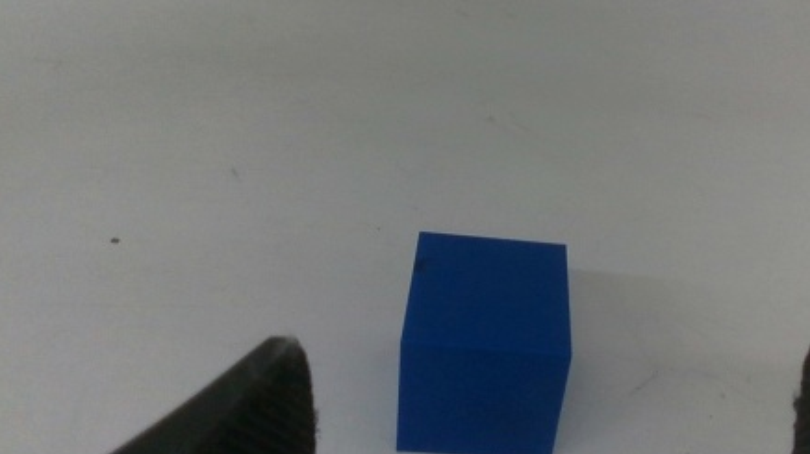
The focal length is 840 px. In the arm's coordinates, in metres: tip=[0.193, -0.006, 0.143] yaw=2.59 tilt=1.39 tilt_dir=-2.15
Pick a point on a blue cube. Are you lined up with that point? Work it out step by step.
Blue cube: at (484, 341)
Spot straight below the gripper: below the picture
Gap right in the picture ≈ -0.006 m
Gap up in the picture ≈ 0.096 m
Picture right, in the arm's axes = (cos(yaw), sin(yaw)) = (cos(2.59), sin(2.59)) = (-0.852, 0.524)
Picture up, in the arm's axes = (-sin(yaw), cos(yaw)) = (-0.524, -0.852)
Move = gap right × picture right + gap up × picture up = -0.006 × (-0.852, 0.524) + 0.096 × (-0.524, -0.852) = (-0.045, -0.085) m
Goal = tip + move = (0.193, -0.006) + (-0.045, -0.085) = (0.148, -0.091) m
Distance to move = √((-0.045)² + (-0.085)²) = 0.096 m
Lined up (within 0.02 m)? 0.096 ≥ 0.02, so no
